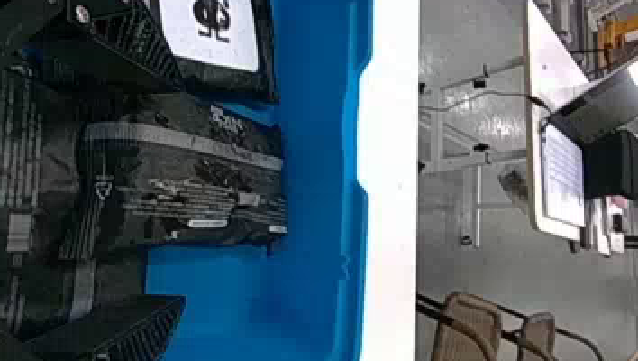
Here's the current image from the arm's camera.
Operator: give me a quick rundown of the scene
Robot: The camera looks into a blue container with a white rim, with dark packages inside and black gripper fingers at the left edge. Outside it, on the right, there's a grey floor with a white table and some wicker chairs. The view of the room is turned sideways or tilted.
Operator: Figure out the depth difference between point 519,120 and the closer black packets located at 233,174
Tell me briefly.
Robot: Roughly 274.3 cm.
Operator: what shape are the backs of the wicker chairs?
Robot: They're rounded, with curved edges.
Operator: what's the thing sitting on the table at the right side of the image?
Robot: It looks like an open laptop.
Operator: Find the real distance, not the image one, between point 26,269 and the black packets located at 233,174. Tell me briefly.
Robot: About 10.5 cm.
